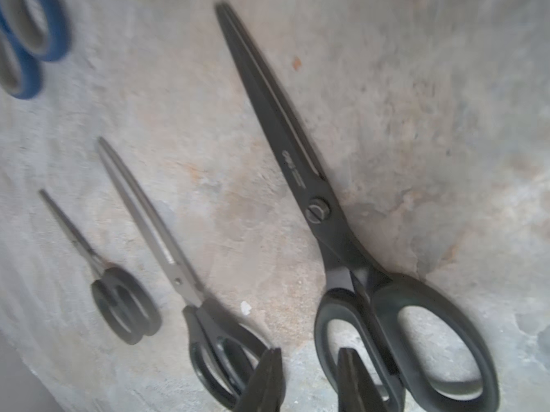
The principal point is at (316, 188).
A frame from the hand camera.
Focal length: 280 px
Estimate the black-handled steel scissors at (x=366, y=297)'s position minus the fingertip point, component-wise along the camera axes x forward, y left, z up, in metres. (0.027, -0.023, 0.010)
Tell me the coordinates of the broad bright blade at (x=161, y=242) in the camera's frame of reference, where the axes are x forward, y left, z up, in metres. (0.171, 0.093, -0.026)
